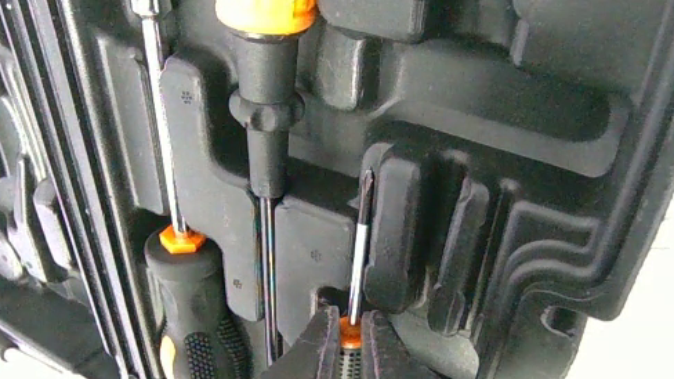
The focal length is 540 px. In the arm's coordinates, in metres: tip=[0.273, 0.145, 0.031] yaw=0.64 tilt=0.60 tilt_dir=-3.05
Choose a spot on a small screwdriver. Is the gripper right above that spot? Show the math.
Small screwdriver: pixel (355, 303)
Spot straight below the gripper: (350, 320)
Error right in the picture: about 0.002 m
Error up in the picture: about 0.008 m
Picture right, in the arm's axes = (cos(yaw), sin(yaw)) = (cos(0.64), sin(0.64)) = (0.802, 0.597)
Picture up, in the arm's axes = (-sin(yaw), cos(yaw)) = (-0.597, 0.802)
Move = error right * picture right + error up * picture up = 0.002 * (0.802, 0.597) + 0.008 * (-0.597, 0.802) = (-0.003, 0.008) m
Goal = tip + move = (0.273, 0.145) + (-0.003, 0.008) = (0.270, 0.153) m
Distance to move = sqrt((-0.003)^2 + 0.008^2) = 0.009 m
Lined up (within 0.02 m)? 0.009 < 0.02, so yes
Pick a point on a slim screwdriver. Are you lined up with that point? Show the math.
Slim screwdriver: pixel (205, 358)
Spot straight below the gripper: (350, 320)
Error right in the picture: about -0.056 m
Error up in the picture: about -0.037 m
Picture right, in the arm's axes = (cos(yaw), sin(yaw)) = (cos(0.64), sin(0.64)) = (0.802, 0.597)
Picture up, in the arm's axes = (-sin(yaw), cos(yaw)) = (-0.597, 0.802)
Move = error right * picture right + error up * picture up = -0.056 * (0.802, 0.597) + (-0.037) * (-0.597, 0.802) = (-0.023, -0.063) m
Goal = tip + move = (0.273, 0.145) + (-0.023, -0.063) = (0.250, 0.082) m
Distance to move = sqrt((-0.023)^2 + (-0.063)^2) = 0.067 m
Lined up (within 0.02 m)? 0.067 >= 0.02, so no
